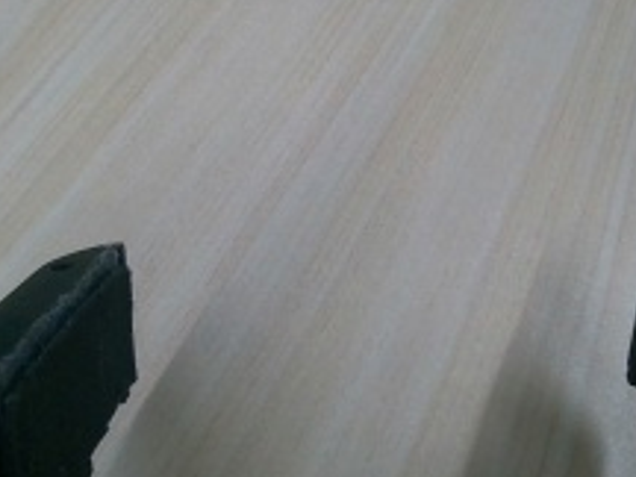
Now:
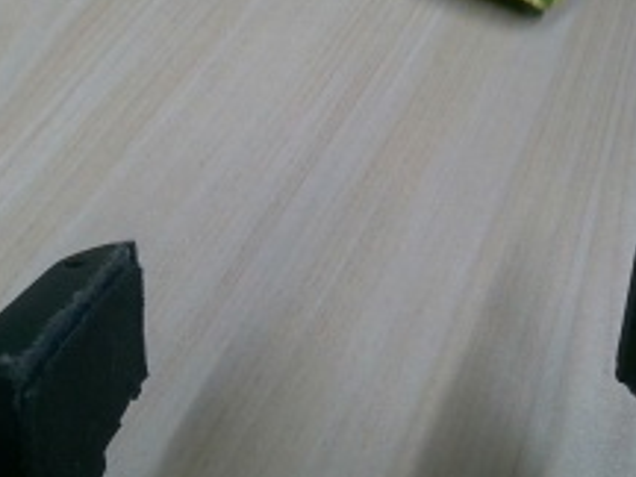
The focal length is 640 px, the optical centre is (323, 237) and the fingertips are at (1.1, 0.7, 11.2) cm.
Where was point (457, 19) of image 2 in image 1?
out of view
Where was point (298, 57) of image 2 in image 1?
[299, 29]
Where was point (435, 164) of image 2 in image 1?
[447, 144]
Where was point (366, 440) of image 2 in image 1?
[372, 449]
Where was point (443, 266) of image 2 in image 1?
[456, 256]
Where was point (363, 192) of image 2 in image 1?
[368, 176]
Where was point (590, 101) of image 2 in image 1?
[618, 72]
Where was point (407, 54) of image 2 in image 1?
[417, 24]
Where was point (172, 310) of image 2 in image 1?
[159, 307]
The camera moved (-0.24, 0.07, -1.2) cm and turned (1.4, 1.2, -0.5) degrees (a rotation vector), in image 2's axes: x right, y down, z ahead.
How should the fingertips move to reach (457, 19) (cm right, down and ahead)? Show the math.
In image 1: out of view, so can't triangulate
Depth by eye ≈ 17.4 cm
Right of the camera = (x − centre x) × depth ÷ focal length = (457 − 323) × 17.4 ÷ 640 = 3.6 cm
Down from the camera = (y − centre y) × depth ÷ focal length = (19 − 237) × 17.4 ÷ 640 = -5.9 cm
Offset = (right, down, depth) − fingertips = (3.6, -5.9, 17.4) − (1.1, 0.7, 11.2) = (2.5, -6.6, 6.2) cm
Would closing now pinch that exact spot? no
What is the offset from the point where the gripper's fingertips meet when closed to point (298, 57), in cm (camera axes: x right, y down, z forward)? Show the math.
In image 1: (299, 29)
Lens distortion: small, but the point shifts too little to triangulate reliably
Depth by eye ≈ 16.4 cm
Right of the camera = (x − centre x) × depth ÷ focal length = (298 − 323) × 16.4 ÷ 640 = -0.6 cm
Down from the camera = (y − centre y) × depth ÷ focal length = (57 − 237) × 16.4 ÷ 640 = -4.6 cm
Offset = (right, down, depth) − fingertips = (-0.6, -4.6, 16.4) − (1.1, 0.7, 11.2) = (-1.7, -5.3, 5.2) cm
Would closing now pinch that exact spot? no
